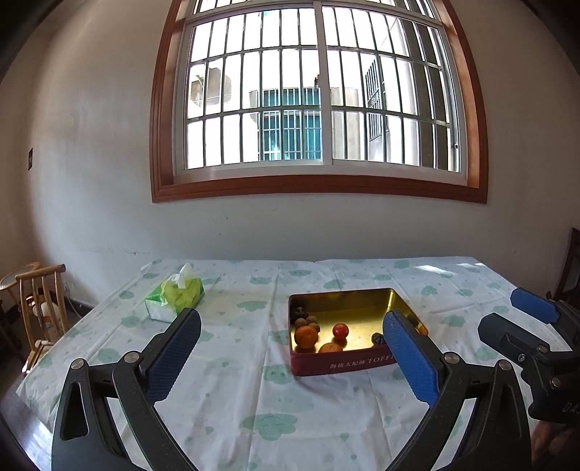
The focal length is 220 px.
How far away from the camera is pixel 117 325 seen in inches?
14.84

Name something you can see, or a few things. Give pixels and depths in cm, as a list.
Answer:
- green tissue box (176, 299): 42.6 cm
- small red tomato (340, 330): 37.7 cm
- cloth (236, 399): 25.8 cm

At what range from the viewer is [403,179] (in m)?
0.747

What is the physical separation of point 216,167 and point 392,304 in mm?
875

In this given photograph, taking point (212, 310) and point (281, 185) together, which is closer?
point (212, 310)

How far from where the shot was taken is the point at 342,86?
33.16 inches

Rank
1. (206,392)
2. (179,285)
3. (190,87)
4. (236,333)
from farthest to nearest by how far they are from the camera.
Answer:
(190,87) → (179,285) → (236,333) → (206,392)

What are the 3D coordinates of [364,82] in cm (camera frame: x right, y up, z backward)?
(35.7, 79.3, -82.9)

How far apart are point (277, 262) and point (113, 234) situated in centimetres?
93.6

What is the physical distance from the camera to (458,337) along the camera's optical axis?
1.078 feet

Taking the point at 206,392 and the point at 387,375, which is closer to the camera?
the point at 206,392

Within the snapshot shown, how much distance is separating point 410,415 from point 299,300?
1.031ft

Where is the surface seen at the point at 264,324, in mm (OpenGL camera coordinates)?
(-56, -160, -433)

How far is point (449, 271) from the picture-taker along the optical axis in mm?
611

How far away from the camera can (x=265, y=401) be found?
0.257 meters

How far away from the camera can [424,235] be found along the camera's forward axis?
81.1cm

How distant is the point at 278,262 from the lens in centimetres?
73.3

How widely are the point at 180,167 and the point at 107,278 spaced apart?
84.3 cm
